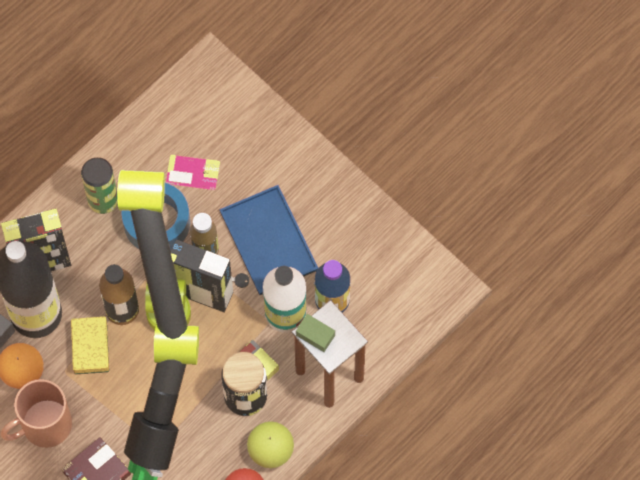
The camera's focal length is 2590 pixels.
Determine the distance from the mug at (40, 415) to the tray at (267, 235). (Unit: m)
0.49 m.
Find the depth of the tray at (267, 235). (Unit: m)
4.40 m.
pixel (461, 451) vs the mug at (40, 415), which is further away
Pixel (461, 451).
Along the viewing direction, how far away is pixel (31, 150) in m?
5.40 m.
